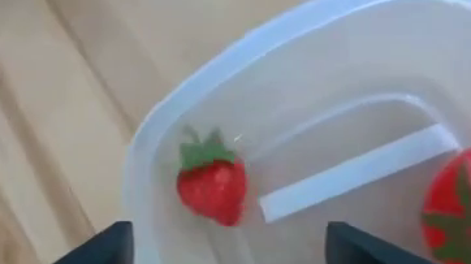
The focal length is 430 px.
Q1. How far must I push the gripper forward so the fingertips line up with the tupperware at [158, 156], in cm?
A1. 8.2

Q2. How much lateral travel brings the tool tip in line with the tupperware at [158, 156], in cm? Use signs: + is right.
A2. -3.0

